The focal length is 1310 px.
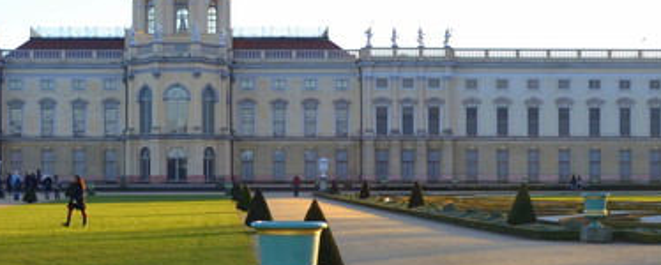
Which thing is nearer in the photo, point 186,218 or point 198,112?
point 186,218

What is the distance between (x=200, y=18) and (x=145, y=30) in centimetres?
362

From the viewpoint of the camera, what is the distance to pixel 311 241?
1052cm

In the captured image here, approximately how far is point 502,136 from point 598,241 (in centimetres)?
5475

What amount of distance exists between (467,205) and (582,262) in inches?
895

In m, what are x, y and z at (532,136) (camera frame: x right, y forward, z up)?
(12.24, 80.92, -0.25)

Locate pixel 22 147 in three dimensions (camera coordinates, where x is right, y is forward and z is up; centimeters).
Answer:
(-1865, 7853, -93)

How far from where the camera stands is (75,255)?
20828mm

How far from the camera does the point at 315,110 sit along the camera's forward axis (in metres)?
79.7

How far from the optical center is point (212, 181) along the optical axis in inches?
2979

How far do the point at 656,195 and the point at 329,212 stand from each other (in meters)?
25.2

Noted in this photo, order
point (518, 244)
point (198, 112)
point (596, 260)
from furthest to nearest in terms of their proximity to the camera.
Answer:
1. point (198, 112)
2. point (518, 244)
3. point (596, 260)

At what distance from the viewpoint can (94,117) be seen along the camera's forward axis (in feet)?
257

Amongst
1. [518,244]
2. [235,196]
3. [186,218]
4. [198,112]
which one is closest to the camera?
[518,244]

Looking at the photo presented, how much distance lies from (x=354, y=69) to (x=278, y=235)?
6937cm

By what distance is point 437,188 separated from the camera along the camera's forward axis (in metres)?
67.8

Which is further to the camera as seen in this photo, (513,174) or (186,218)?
(513,174)

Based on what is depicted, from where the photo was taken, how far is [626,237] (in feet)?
87.2

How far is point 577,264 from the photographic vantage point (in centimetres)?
2084

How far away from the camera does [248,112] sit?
79.5 metres

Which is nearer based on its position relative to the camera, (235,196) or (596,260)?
(596,260)

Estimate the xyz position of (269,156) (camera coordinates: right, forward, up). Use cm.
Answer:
(-370, 7947, -144)

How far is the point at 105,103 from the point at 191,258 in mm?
59402
